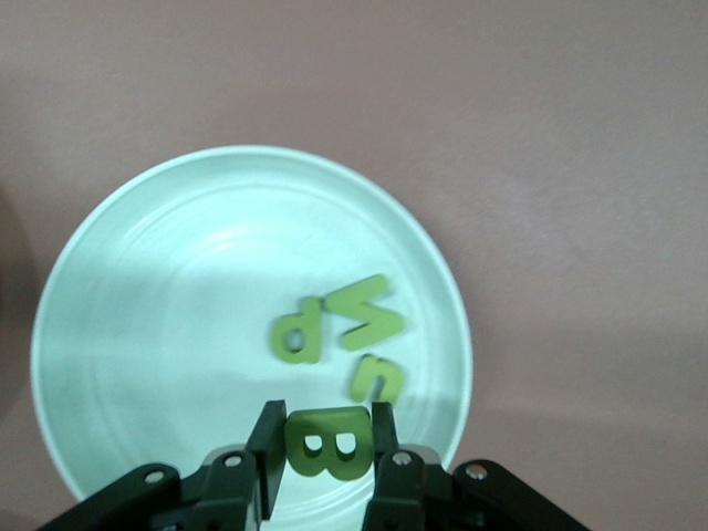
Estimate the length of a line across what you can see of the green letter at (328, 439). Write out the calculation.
Physical size ~ 2.2 cm
Edge pixels: (326, 409), (332, 474)
Size in the image = sqrt((332 - 326)**2 + (474 - 409)**2) = 65 px
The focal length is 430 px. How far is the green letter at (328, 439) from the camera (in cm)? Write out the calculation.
Distance from the camera = focal length * physical size / size in the image = 430 * 2.2 / 65 = 14.6 cm
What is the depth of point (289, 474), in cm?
21.1
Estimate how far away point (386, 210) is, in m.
0.19
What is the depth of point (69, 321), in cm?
19.6
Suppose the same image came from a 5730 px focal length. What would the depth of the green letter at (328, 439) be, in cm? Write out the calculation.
Distance from the camera = focal length * physical size / size in the image = 5730 * 2.2 / 65 = 193.9 cm
